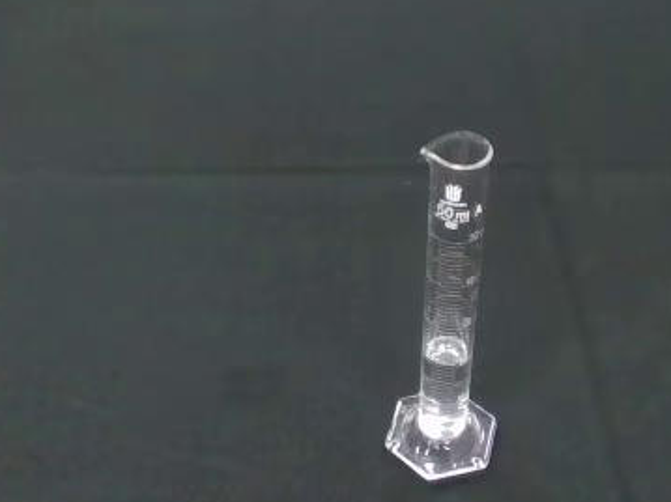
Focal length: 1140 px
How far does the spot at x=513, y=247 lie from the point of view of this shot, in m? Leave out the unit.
0.742
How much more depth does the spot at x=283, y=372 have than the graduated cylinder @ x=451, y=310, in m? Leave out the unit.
0.116
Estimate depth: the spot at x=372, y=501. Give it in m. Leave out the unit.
0.596
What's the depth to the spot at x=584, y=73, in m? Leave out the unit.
0.895
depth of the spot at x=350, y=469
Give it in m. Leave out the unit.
0.612
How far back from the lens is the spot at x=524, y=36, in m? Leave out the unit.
0.936
